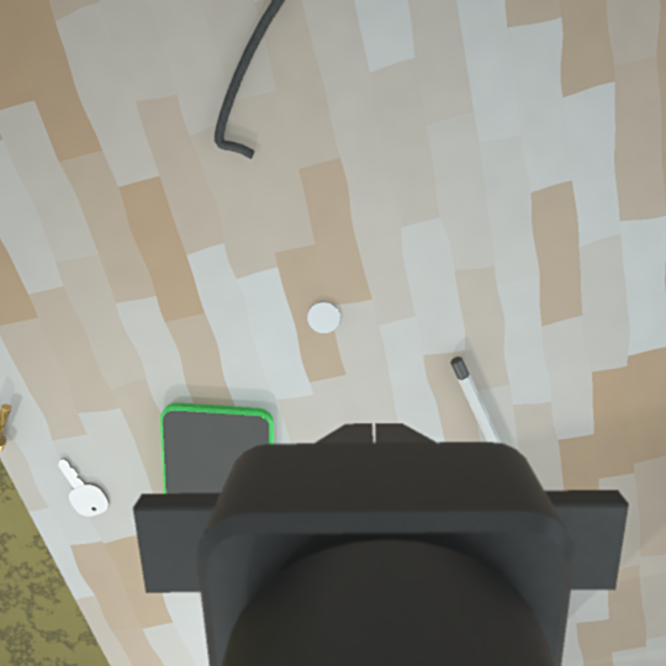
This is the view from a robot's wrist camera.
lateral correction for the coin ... Left.
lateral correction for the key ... Left.
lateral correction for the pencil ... Right.
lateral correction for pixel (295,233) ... Left.
